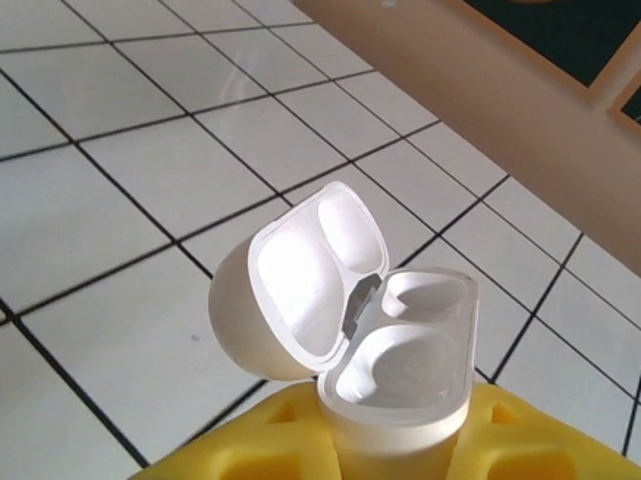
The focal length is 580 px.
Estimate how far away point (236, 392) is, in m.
0.30
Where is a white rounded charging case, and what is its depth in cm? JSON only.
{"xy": [307, 301], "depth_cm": 8.9}
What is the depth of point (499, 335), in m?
0.43
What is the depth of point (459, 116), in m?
0.72
